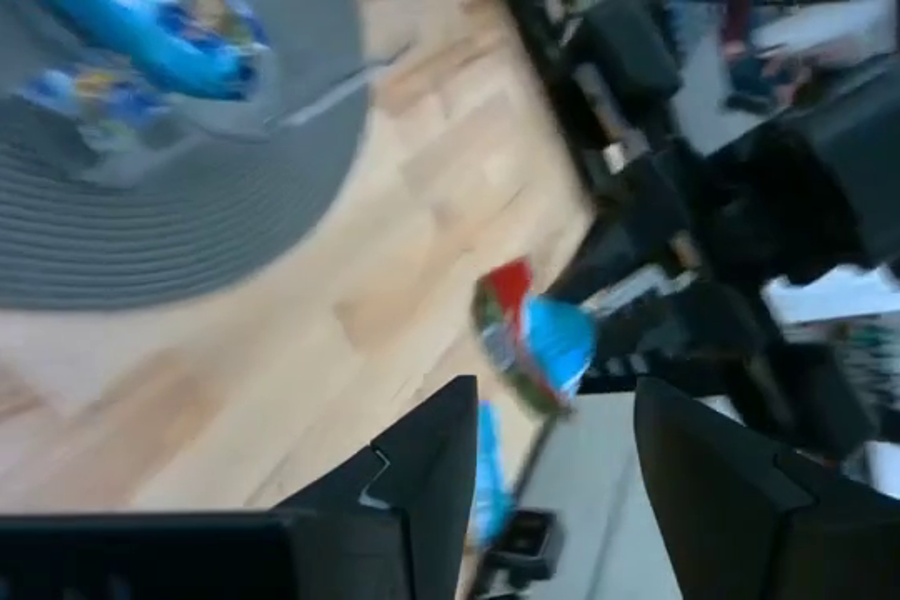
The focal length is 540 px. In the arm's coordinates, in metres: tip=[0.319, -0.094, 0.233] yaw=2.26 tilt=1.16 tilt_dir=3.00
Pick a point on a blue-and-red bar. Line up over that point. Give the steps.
Blue-and-red bar: at (534, 347)
Spot straight below the gripper: (63, 441)
Offset right in the image ~ 0.036 m
Offset up in the image ~ 0.022 m
Image right, in the arm's axes = (cos(yaw), sin(yaw)) = (cos(2.26), sin(2.26)) = (-0.636, 0.772)
Image up, in the arm's axes = (-sin(yaw), cos(yaw)) = (-0.772, -0.636)
Move = offset right * image right + offset up * image up = 0.036 * (-0.636, 0.772) + 0.022 * (-0.772, -0.636) = (-0.040, 0.014) m
Target = tip + move = (0.319, -0.094) + (-0.040, 0.014) = (0.279, -0.080) m
Distance to move = sqrt((-0.040)**2 + 0.014**2) = 0.042 m
Lined up before moving (within 0.02 m)? 0.042 >= 0.02, so no
